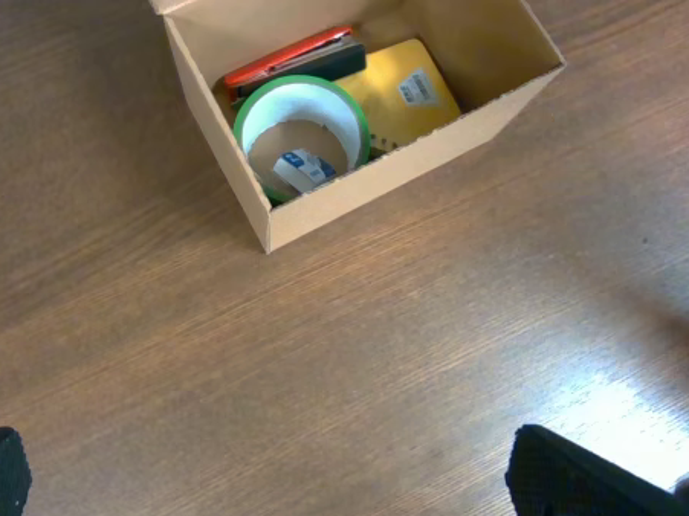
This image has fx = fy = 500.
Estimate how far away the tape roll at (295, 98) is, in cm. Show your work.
True size ≈ 8.4 cm
Edges: (239, 109), (366, 129)
Size in the image = √((366 − 239)² + (129 − 109)²) = 129 px
Distance from the camera = focal length × true size / size in the image = 500 × 8.4 / 129 = 32.6 cm
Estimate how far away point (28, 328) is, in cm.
35.1
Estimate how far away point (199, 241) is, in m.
0.36
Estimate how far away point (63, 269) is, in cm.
35.7
